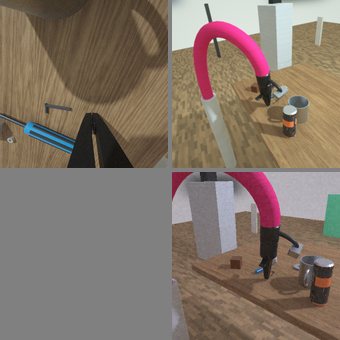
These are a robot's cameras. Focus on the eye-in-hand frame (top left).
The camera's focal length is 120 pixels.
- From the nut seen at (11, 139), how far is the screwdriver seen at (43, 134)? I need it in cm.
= 7.7
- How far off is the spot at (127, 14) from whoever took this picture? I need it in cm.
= 10.5
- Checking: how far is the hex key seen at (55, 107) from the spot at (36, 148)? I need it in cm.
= 10.2
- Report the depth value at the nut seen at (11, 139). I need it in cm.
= 19.1
